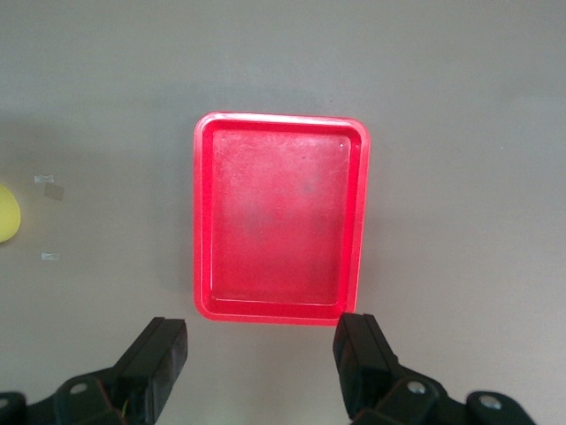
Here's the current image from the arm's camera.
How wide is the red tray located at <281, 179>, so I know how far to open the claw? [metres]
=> 0.262 metres.
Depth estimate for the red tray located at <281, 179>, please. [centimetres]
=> 55.0 centimetres.
